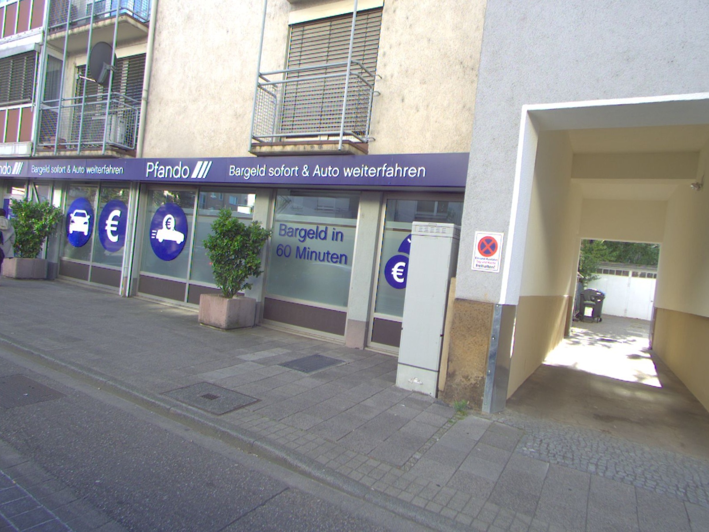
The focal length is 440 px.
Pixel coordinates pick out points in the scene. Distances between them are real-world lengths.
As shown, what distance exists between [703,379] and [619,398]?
1.62 metres

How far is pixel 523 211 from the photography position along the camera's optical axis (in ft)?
15.0

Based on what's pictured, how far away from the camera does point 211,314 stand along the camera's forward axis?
24.1 feet

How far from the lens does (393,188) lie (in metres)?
6.54

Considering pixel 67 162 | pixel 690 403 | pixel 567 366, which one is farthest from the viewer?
pixel 67 162

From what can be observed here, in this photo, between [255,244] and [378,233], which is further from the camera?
[255,244]

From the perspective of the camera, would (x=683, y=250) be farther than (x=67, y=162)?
No

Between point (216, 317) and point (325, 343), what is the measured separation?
184cm

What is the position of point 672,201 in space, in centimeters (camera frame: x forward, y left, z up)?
(1142, -852, 165)

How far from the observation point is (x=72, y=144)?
1022 centimetres

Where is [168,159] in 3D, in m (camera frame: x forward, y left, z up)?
(8.70, 3.61, 1.98)

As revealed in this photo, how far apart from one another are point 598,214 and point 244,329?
438 inches

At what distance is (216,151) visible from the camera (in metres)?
8.75

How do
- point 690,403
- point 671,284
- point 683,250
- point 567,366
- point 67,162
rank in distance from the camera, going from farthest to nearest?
point 67,162
point 671,284
point 683,250
point 567,366
point 690,403

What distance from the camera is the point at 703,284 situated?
6.64 metres

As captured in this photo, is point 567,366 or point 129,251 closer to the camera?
point 567,366

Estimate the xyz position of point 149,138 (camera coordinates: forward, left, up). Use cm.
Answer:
(982, 447, 268)

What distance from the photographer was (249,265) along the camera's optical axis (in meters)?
7.33

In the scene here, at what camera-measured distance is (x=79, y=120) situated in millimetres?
10205

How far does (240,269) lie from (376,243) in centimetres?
240

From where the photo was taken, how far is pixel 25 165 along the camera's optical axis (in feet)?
37.7

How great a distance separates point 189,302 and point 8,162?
7256 mm

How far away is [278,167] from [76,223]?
694cm
